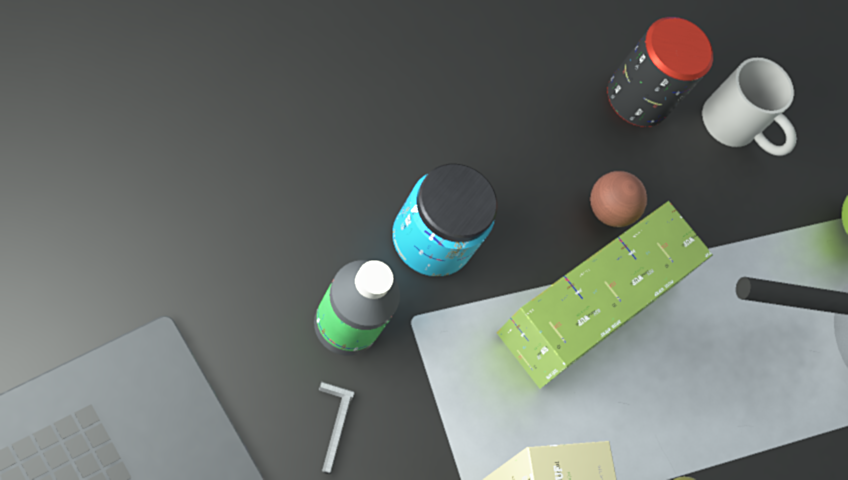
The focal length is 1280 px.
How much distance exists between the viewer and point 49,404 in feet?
3.588

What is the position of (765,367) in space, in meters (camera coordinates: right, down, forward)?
(0.349, 0.130, 1.304)

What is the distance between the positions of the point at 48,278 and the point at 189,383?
0.160 metres

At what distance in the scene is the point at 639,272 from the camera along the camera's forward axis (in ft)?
4.013

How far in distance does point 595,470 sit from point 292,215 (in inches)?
16.02

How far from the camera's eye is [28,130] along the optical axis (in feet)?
3.928

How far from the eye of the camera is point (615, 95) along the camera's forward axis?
136.3 cm

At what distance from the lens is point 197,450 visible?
1.111 metres

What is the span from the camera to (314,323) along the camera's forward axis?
47.05 inches

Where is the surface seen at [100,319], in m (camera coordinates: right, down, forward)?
(-0.290, 0.071, 1.146)

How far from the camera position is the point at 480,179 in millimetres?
1190

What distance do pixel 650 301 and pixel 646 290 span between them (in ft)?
0.037

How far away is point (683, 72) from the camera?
1.283 meters

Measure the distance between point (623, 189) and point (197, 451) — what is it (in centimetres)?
48.9

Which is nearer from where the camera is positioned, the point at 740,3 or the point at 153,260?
the point at 153,260

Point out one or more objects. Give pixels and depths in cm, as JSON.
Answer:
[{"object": "mug", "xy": [744, 117], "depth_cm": 134.9}, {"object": "box", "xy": [603, 294], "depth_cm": 120.4}]

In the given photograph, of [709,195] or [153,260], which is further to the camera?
[709,195]
